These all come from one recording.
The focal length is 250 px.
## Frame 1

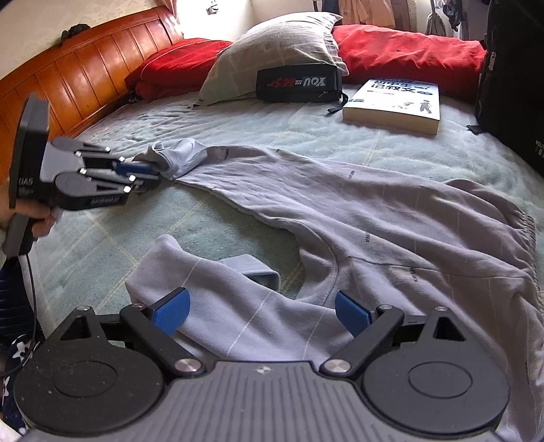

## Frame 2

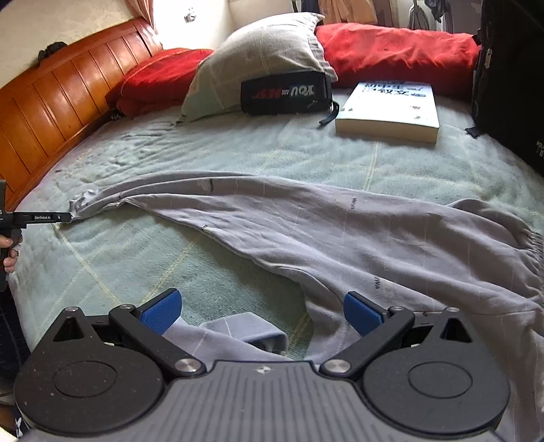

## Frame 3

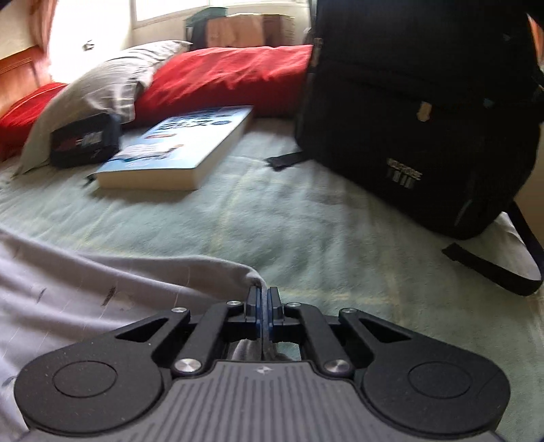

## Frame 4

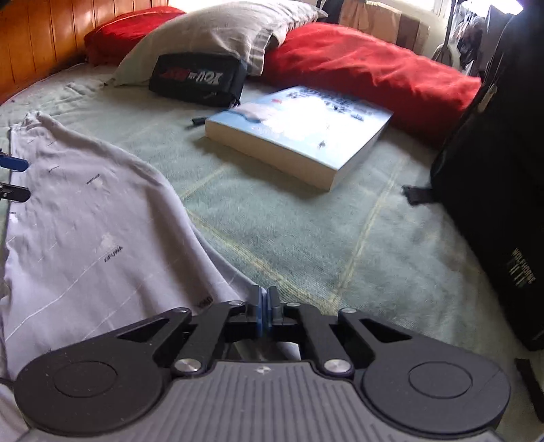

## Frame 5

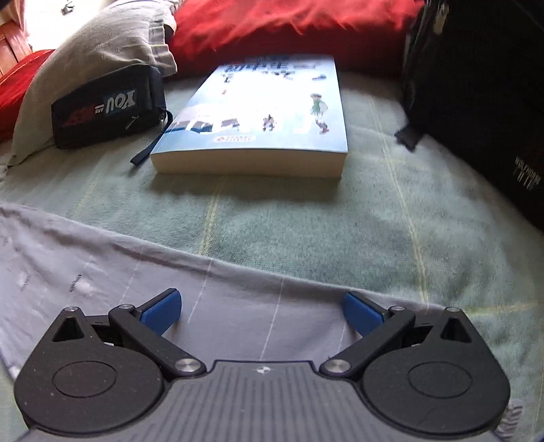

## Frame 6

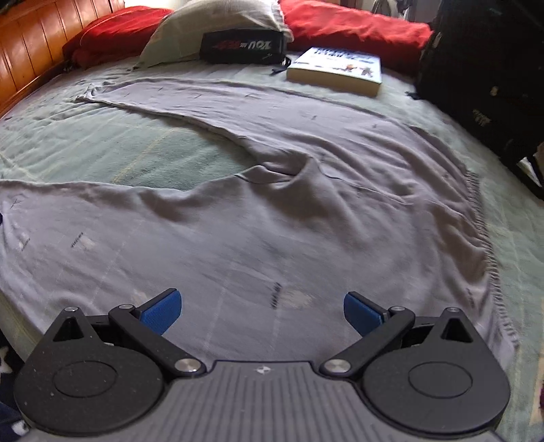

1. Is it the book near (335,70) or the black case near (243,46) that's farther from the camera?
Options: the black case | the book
the black case
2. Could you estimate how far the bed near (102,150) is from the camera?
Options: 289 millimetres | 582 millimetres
289 millimetres
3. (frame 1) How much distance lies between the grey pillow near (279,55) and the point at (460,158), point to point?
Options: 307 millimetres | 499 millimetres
499 millimetres
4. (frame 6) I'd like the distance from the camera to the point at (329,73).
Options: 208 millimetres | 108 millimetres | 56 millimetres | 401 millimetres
401 millimetres
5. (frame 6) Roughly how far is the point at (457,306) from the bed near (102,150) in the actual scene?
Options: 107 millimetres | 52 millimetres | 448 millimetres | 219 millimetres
448 millimetres
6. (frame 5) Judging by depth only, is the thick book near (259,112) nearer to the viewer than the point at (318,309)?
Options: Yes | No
No
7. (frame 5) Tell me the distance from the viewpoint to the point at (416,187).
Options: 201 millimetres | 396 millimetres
201 millimetres
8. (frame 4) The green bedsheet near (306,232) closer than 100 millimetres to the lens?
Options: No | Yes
No
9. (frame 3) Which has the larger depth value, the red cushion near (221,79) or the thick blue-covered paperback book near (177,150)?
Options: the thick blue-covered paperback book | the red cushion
the red cushion
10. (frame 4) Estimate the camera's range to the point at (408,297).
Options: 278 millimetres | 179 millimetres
179 millimetres
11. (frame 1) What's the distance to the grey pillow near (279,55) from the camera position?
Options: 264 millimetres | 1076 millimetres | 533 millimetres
533 millimetres
